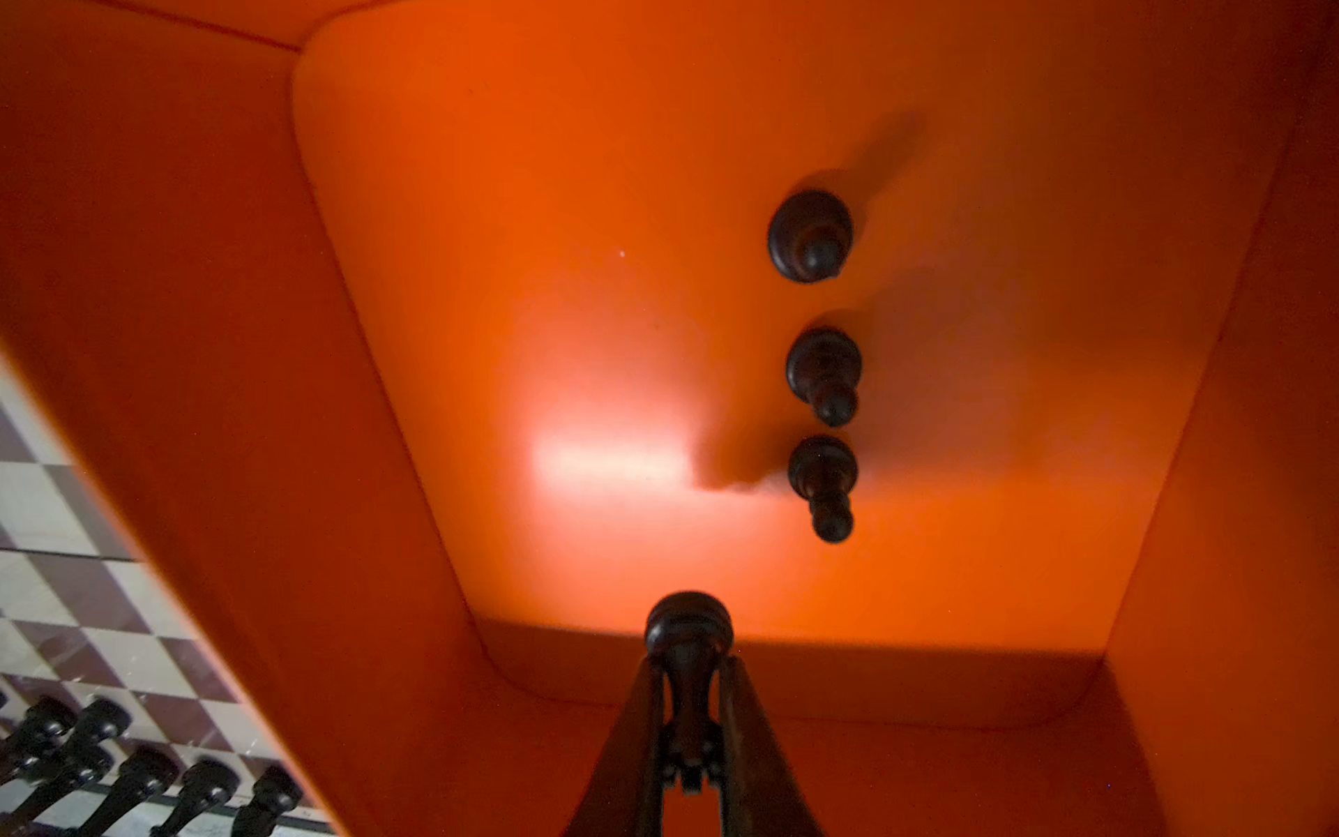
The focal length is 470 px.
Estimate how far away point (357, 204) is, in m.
0.102
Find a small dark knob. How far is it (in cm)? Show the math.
Pixel: (825, 472)
Opposite edges: (792, 486), (850, 491)
Apparent size = sqrt((850 - 792)^2 + (491 - 486)^2) = 58 px
Real size: about 1.3 cm
Distance from the camera = focal length * real size / apparent size = 470 * 1.3 / 58 = 10.5 cm
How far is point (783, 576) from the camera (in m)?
0.129
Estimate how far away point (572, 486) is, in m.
0.125
